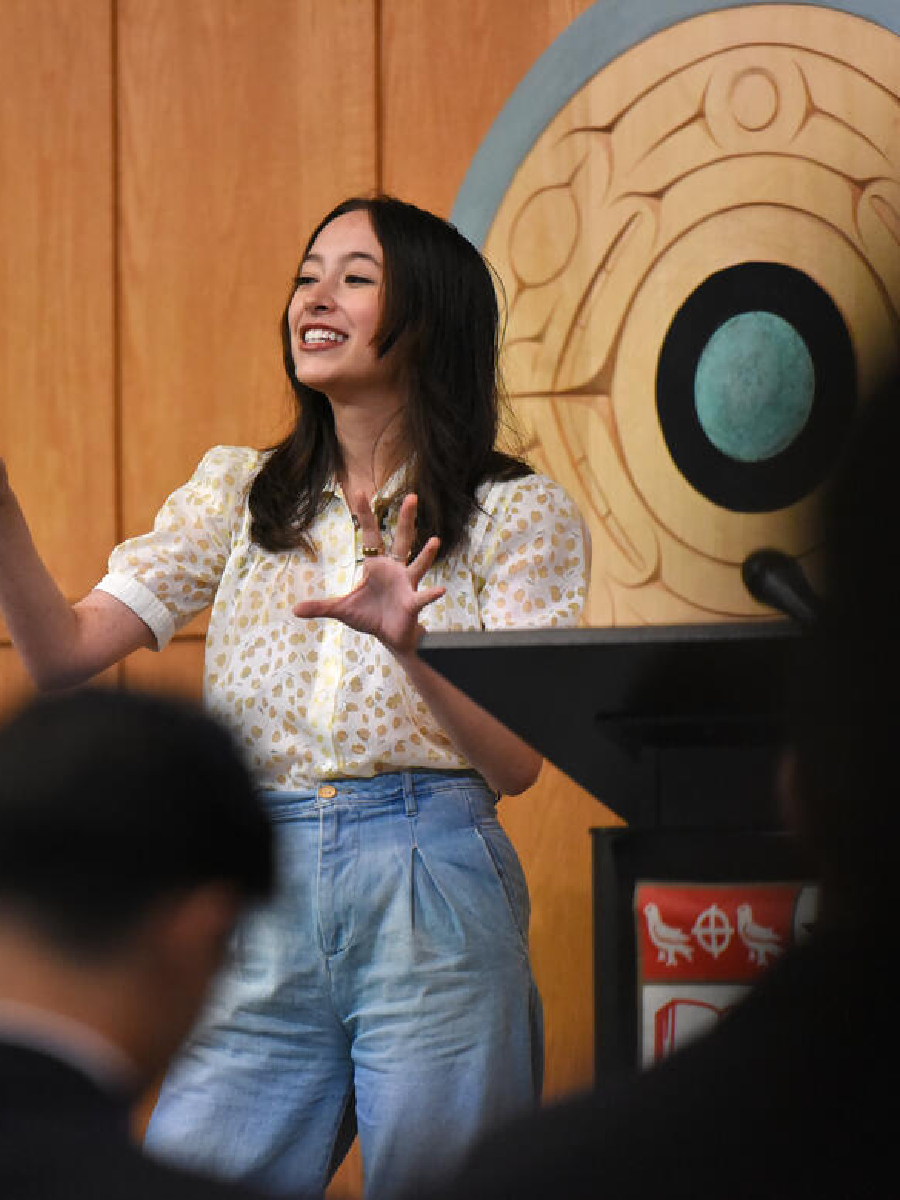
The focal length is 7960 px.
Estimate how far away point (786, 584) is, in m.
7.776
